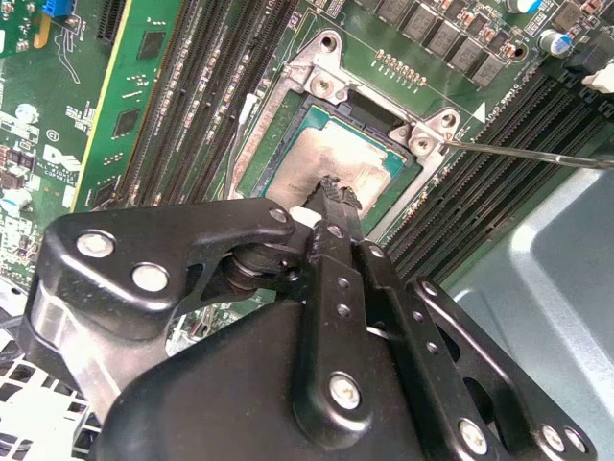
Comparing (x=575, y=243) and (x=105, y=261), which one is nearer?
(x=105, y=261)

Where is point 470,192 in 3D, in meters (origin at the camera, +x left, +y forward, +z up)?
(-0.072, 0.166, 0.016)

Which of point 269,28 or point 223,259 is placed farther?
point 269,28

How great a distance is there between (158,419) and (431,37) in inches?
5.34

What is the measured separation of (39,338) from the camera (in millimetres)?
69

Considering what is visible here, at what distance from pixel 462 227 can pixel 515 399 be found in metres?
0.101

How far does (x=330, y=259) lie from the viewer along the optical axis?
98 mm

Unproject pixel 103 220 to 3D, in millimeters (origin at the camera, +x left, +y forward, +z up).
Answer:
(40, 74, 2)

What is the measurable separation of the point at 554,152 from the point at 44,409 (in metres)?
0.305

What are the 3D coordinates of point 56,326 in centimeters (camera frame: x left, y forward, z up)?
(4.3, 6.6, -1.7)

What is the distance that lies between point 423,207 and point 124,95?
0.129m

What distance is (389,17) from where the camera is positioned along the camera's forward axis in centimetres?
12.7

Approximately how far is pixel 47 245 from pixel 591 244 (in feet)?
0.588

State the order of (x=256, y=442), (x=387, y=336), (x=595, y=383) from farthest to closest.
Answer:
(x=595, y=383) → (x=387, y=336) → (x=256, y=442)

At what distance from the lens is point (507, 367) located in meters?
0.098

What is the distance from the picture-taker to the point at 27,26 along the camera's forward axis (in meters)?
0.118

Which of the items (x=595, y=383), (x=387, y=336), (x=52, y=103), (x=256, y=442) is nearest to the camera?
(x=256, y=442)

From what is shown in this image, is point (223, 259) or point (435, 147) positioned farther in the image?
point (435, 147)

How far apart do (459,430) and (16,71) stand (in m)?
0.184

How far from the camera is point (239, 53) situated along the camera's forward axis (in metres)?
0.138

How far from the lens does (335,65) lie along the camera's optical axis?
138 millimetres

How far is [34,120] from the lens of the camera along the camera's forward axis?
154mm

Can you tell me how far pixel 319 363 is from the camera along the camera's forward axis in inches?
2.54
